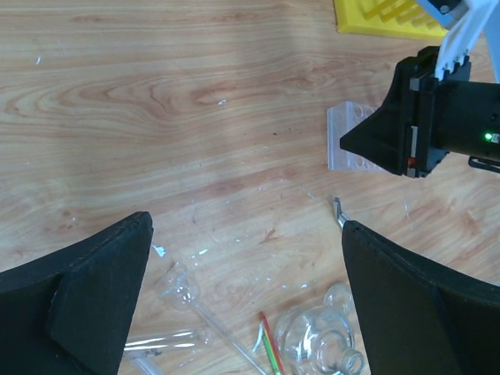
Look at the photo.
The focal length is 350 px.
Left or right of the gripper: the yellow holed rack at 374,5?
right
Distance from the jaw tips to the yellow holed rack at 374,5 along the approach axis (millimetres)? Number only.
389
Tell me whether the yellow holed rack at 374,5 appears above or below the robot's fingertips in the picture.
above
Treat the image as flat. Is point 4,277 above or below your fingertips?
below
